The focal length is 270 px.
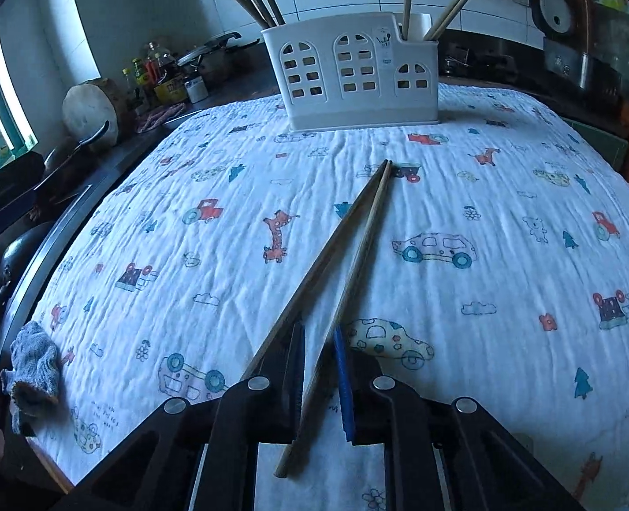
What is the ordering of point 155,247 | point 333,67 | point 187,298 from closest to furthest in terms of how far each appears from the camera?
point 187,298 < point 155,247 < point 333,67

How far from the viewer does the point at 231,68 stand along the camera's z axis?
87.2cm

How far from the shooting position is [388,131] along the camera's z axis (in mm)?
278

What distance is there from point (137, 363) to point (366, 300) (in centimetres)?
15.5

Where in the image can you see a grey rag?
(33, 370)

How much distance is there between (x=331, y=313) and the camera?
0.477 ft

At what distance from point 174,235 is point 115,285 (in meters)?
0.076

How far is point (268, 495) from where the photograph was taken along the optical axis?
0.281ft

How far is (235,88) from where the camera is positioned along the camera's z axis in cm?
73.3

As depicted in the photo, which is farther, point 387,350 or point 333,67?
point 333,67

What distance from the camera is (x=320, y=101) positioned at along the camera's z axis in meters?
0.284

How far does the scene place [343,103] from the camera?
11.05 inches

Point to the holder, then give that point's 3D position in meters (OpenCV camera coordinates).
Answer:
[353,75], at (0.042, -0.200, 0.251)

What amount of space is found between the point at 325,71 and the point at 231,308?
0.262 meters

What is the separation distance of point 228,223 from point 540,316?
0.234 meters

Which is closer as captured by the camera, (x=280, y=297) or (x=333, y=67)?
(x=280, y=297)

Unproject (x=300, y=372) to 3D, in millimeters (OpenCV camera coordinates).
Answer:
(-5, 41, 88)

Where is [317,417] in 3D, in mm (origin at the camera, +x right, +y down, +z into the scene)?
(1, 75, 109)

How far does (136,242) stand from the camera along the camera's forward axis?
234 mm
